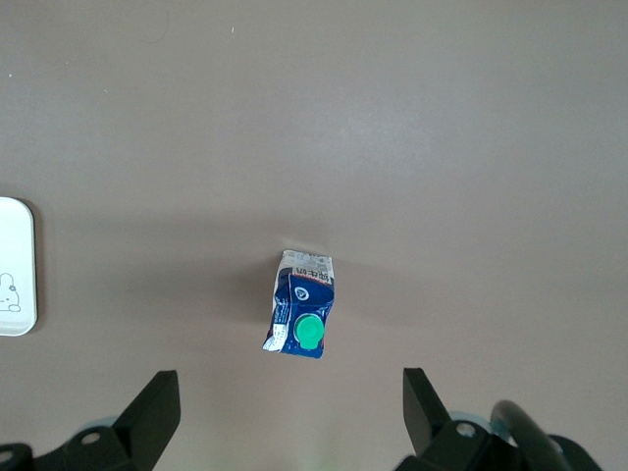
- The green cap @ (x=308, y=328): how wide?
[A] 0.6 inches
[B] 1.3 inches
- B
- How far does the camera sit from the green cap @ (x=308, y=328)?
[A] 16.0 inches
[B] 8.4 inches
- A
